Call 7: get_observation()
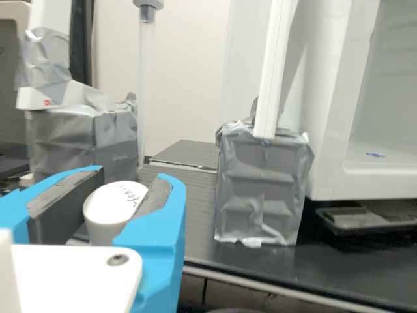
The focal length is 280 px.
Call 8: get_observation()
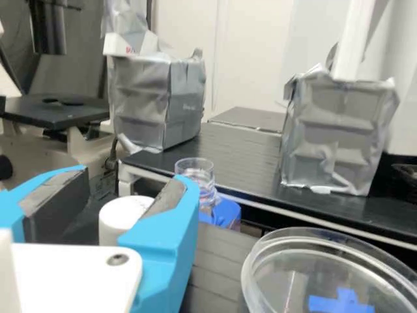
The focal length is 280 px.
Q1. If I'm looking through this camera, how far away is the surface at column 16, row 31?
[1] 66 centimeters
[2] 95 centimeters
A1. 2

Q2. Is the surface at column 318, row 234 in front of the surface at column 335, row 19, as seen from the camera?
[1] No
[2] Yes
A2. 2

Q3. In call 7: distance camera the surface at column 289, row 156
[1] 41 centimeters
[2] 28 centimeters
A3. 2

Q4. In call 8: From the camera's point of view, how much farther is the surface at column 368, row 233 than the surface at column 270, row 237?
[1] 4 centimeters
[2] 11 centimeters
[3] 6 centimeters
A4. 3

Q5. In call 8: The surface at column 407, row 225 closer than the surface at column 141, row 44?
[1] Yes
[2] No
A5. 1

